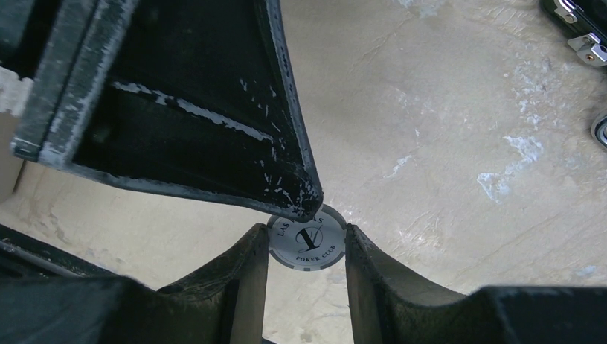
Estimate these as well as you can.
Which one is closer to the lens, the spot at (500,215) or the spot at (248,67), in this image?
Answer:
The nearer one is the spot at (248,67).
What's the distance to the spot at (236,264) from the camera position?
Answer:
That's 3.6 in.
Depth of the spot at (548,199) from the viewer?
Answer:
Depth: 10.4 in.
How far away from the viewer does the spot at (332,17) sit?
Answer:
About 10.2 in from the camera.
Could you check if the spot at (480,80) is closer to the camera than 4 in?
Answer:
No
